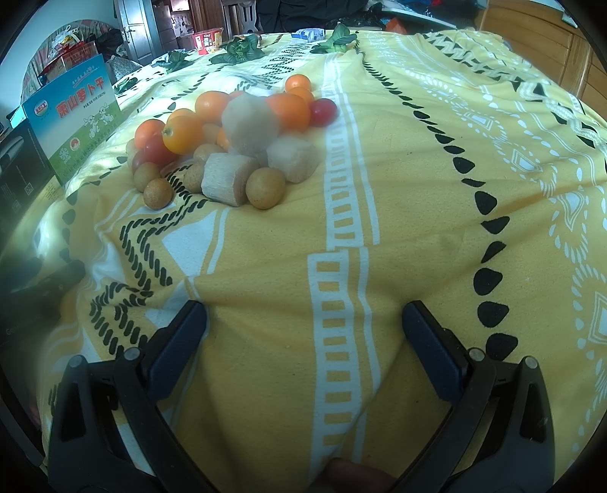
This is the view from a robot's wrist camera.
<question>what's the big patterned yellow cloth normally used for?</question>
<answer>covering a bed</answer>
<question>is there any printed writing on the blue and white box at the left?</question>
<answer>Yes, there's writing printed on it.</answer>
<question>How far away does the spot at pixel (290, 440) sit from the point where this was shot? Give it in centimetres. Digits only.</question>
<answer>6.3</answer>
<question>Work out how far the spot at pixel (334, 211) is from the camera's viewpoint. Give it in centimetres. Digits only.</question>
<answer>12.1</answer>
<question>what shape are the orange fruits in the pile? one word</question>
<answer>Round</answer>
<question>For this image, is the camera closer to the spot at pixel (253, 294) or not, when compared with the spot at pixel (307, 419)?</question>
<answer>no</answer>
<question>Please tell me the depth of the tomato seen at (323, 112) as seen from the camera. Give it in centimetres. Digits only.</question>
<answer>17.9</answer>
